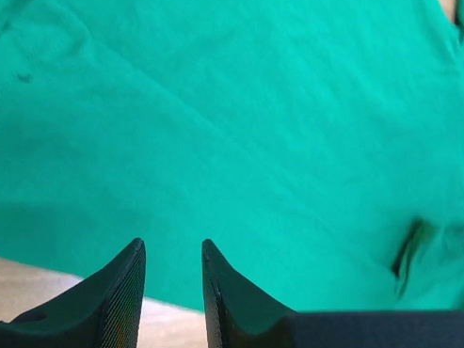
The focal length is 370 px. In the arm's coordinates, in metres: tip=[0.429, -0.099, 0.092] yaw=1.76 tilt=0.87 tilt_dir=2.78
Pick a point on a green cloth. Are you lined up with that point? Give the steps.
Green cloth: at (290, 117)
Spot straight below the gripper: (108, 216)
Gap right in the image ~ 0.141 m
Gap up in the image ~ 0.060 m
Image right, in the arm's axes = (cos(yaw), sin(yaw)) = (cos(1.76), sin(1.76)) = (-0.188, 0.982)
Image up, in the arm's axes = (-sin(yaw), cos(yaw)) = (-0.982, -0.188)
Move = gap right * image right + gap up * image up = 0.141 * (-0.188, 0.982) + 0.060 * (-0.982, -0.188) = (-0.085, 0.127) m
New position = tip + move = (0.429, -0.099) + (-0.085, 0.127) = (0.344, 0.028) m
Distance to move = sqrt((-0.085)**2 + 0.127**2) = 0.153 m
Lined up (within 0.02 m)? 0.153 >= 0.02, so no
